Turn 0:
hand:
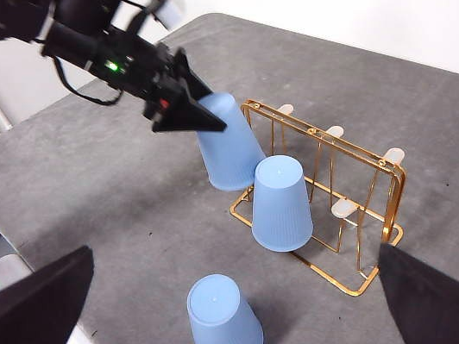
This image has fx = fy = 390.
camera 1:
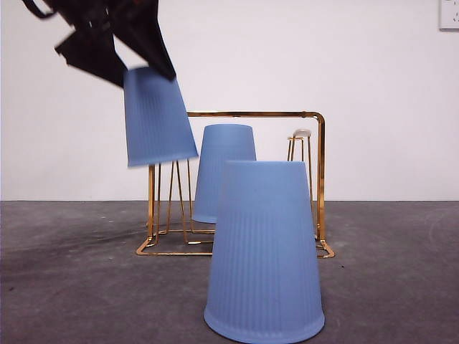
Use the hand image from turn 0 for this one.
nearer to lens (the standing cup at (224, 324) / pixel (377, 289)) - The standing cup at (224, 324)
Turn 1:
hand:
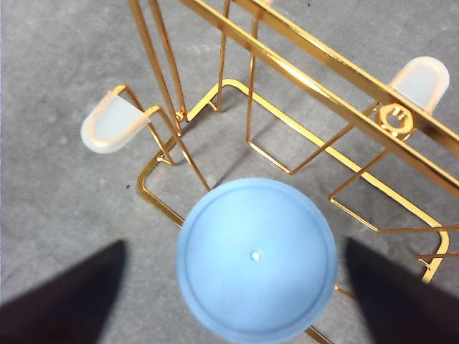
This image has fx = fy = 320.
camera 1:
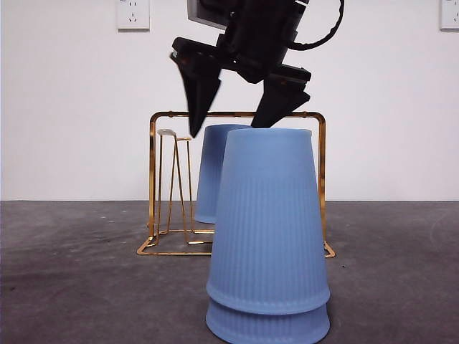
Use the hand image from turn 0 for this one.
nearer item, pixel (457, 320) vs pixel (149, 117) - Pixel (457, 320)
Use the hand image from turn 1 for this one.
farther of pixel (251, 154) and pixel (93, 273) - Pixel (251, 154)
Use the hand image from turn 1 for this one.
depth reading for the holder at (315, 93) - 3.9 in
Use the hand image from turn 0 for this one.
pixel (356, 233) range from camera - 21.7 in
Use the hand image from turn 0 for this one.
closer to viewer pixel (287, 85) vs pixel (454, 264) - Pixel (454, 264)
